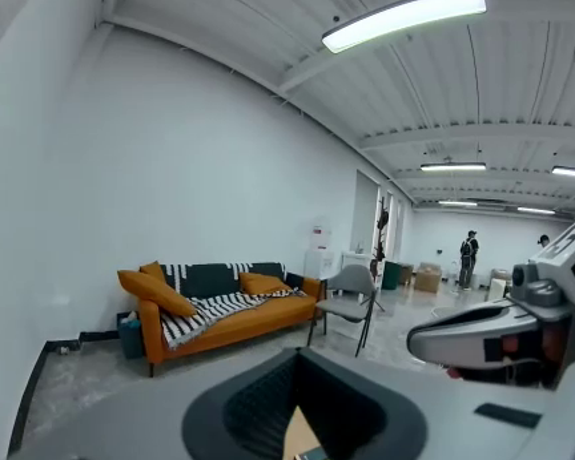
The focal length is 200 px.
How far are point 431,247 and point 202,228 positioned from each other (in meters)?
5.944

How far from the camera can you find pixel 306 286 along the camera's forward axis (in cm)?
212.4

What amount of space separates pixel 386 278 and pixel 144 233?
4.288 metres

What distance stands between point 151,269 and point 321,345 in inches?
63.73

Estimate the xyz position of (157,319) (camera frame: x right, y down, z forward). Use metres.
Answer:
(-0.778, 0.516, 1.008)

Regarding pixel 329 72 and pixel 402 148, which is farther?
pixel 402 148

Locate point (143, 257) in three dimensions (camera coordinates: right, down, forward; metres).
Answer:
(-1.198, 0.202, 1.463)

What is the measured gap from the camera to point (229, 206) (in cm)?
200.1

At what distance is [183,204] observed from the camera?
1687 mm

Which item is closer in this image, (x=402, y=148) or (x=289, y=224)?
(x=289, y=224)

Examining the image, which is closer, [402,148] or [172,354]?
[172,354]

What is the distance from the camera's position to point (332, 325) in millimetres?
2142

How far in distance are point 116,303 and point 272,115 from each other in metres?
2.518

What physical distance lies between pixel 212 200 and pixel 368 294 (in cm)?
171.1

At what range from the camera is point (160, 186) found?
61.03 inches

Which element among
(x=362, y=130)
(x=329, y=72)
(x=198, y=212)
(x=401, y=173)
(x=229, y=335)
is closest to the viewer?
(x=229, y=335)

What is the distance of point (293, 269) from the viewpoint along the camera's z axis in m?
2.652

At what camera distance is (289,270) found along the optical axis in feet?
8.530

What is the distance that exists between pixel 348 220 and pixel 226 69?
2859 millimetres

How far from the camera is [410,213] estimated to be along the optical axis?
5.477m

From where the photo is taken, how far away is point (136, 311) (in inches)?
51.80

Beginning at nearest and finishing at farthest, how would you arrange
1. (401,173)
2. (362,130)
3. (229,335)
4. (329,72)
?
(229,335) → (329,72) → (362,130) → (401,173)

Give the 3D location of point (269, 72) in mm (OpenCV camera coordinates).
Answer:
(-211, -1798, 2012)
